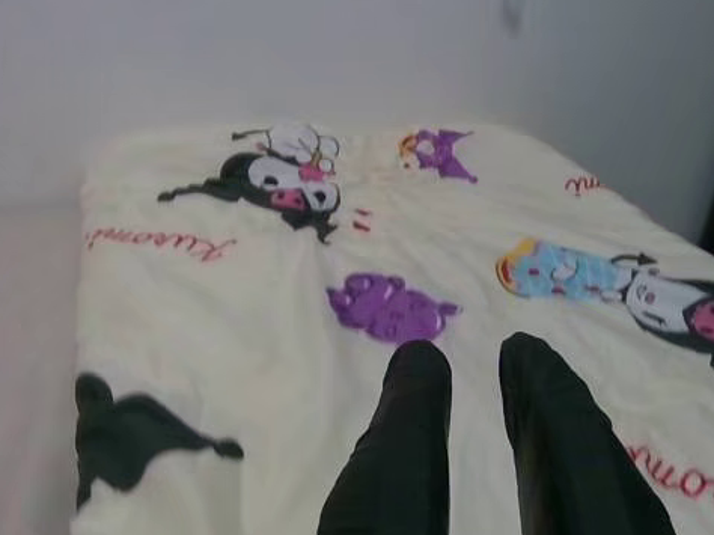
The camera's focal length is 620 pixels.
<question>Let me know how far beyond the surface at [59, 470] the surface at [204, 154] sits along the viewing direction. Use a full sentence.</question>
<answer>Depth-wise, the surface at [204, 154] exceeds the surface at [59, 470] by 345 millimetres.</answer>
